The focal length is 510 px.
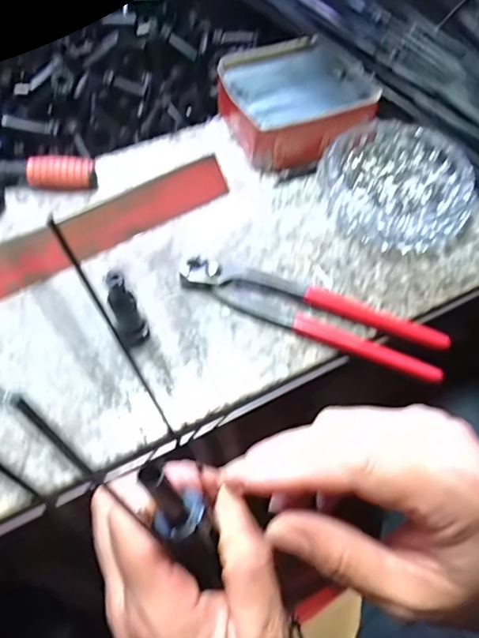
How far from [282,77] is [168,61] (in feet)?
0.361

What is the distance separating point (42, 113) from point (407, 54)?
0.326 meters

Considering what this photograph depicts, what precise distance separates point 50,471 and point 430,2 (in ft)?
1.630

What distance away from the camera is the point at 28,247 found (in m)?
0.403

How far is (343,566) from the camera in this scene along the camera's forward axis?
178mm

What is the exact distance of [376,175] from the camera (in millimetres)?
439

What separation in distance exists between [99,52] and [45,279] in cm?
22.2

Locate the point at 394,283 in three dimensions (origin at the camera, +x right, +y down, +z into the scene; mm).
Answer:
(121, -27, 393)

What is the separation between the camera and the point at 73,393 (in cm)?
34.0

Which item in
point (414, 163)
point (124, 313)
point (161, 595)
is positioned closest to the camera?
point (161, 595)

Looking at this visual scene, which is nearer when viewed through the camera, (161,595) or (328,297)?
(161,595)

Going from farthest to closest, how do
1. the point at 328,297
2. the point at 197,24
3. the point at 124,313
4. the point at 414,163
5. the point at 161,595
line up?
1. the point at 197,24
2. the point at 414,163
3. the point at 328,297
4. the point at 124,313
5. the point at 161,595

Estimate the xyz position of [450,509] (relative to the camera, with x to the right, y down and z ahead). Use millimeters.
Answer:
(69, 63, 167)

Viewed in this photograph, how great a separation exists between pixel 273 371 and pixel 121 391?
105 millimetres

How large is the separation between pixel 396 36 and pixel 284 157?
14.5 centimetres

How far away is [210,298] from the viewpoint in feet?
1.237

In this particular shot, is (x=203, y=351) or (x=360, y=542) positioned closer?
(x=360, y=542)

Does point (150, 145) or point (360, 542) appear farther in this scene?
point (150, 145)

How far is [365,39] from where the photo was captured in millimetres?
448

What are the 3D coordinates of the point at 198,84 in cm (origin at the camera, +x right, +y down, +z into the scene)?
(-4.1, -23.8, 51.1)

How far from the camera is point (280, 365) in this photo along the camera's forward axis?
352 millimetres

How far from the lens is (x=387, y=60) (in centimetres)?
44.2

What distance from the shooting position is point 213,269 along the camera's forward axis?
376 mm
